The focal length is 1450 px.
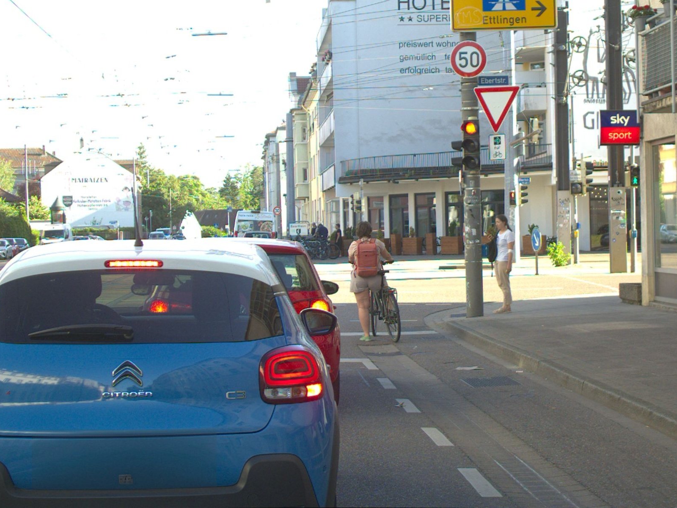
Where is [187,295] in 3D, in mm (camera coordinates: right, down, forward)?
(-605, 165, 5799)

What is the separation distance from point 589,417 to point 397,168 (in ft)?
205

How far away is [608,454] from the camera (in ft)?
32.3

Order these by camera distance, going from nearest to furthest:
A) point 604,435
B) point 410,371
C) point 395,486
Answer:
1. point 395,486
2. point 604,435
3. point 410,371

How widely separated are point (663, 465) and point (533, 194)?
49.4 meters

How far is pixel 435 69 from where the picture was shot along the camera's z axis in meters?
74.0

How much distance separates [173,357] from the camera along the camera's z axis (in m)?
5.67

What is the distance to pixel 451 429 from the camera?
11.5 meters

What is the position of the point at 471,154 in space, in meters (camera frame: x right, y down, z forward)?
(6.80, -5.04, 74.22)

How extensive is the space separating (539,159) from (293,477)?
6734 cm

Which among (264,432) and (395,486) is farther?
(395,486)

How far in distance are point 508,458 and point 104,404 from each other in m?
4.97

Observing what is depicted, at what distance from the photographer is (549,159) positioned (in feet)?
226

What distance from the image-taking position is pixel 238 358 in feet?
18.7

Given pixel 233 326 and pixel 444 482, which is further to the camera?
pixel 444 482

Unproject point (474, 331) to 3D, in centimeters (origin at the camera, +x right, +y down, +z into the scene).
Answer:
(191, 108, 2030)

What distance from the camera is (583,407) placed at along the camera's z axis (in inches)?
485

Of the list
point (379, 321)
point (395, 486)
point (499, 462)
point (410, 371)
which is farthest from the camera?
point (379, 321)

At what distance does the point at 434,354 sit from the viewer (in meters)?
18.6

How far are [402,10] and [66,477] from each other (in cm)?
6970

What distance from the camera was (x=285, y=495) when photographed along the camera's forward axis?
5590 mm

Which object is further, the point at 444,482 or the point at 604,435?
the point at 604,435

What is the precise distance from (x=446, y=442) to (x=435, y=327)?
1188cm
